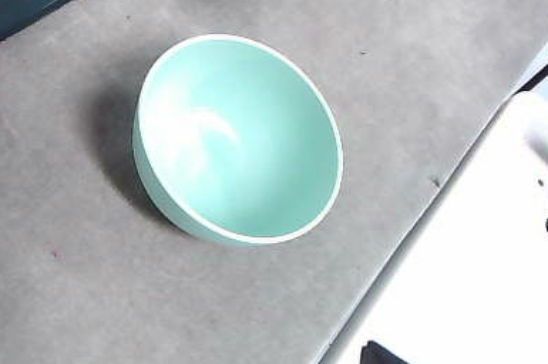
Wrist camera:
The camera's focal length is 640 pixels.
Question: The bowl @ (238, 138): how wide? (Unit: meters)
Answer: 0.118

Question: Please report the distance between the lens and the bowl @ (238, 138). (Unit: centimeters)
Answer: 40.0

